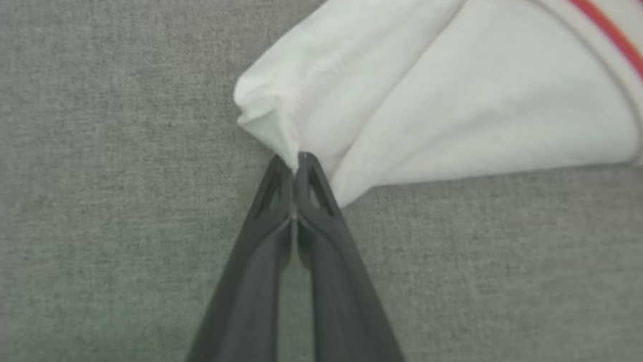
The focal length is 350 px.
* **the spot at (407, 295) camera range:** 0.103 m
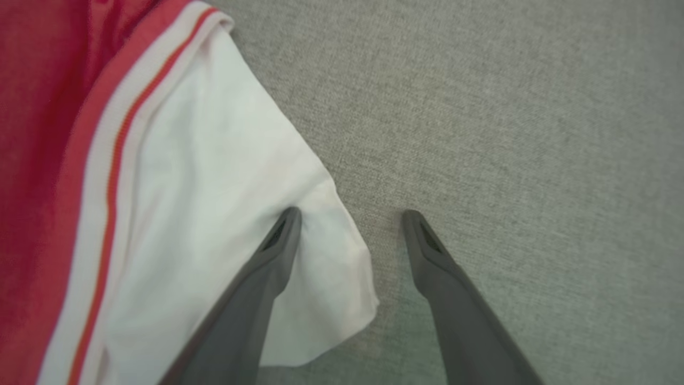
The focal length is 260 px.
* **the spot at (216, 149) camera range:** 0.099 m
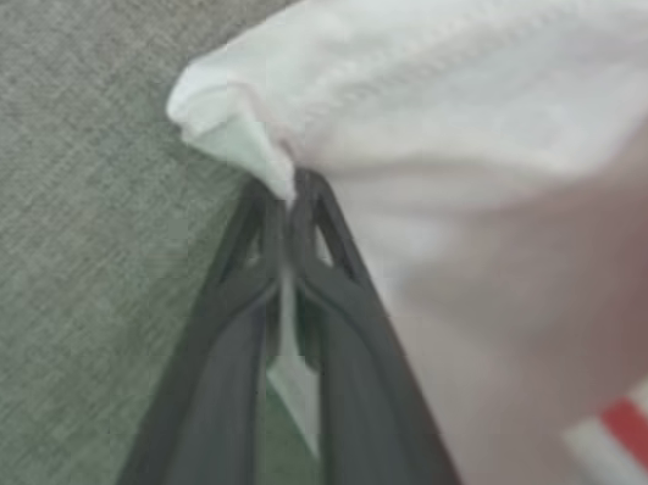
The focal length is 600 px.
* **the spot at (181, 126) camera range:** 0.089 m
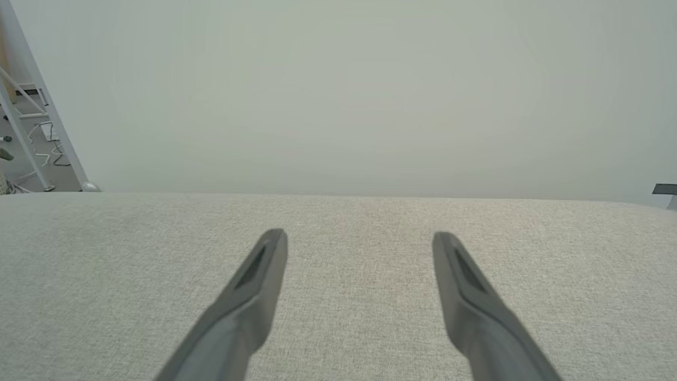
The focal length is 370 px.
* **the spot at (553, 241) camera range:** 0.368 m
